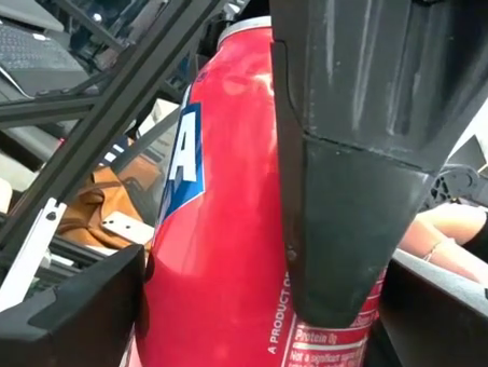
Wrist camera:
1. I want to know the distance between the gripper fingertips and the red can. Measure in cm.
3.7 cm
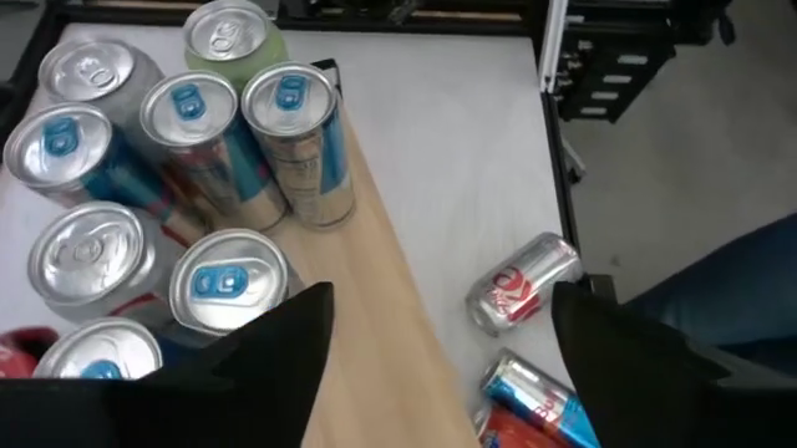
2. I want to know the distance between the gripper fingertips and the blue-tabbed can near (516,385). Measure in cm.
32.0 cm
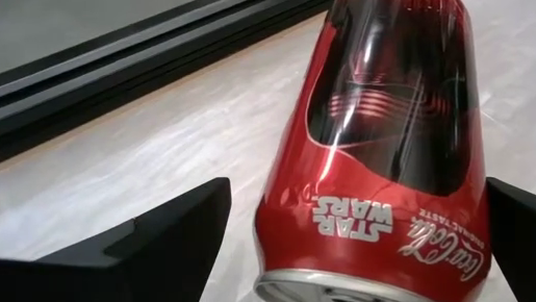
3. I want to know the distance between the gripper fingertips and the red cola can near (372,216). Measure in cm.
3.6 cm
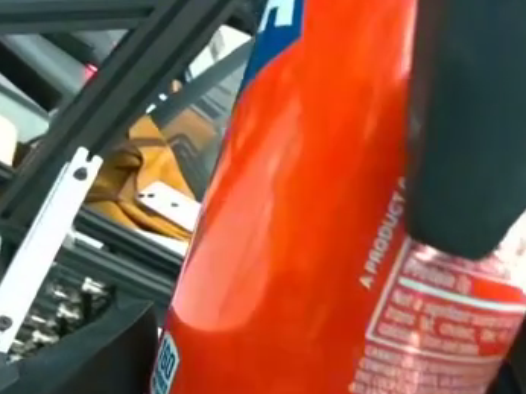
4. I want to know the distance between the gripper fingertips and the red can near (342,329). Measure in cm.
3.8 cm
